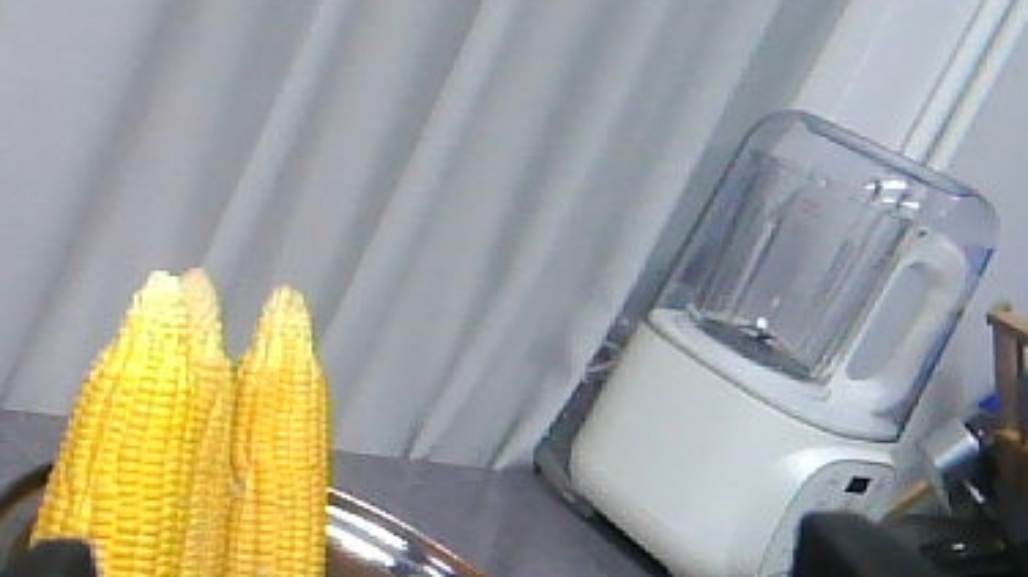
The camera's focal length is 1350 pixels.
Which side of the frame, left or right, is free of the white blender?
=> left
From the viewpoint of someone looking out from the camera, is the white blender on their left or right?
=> right
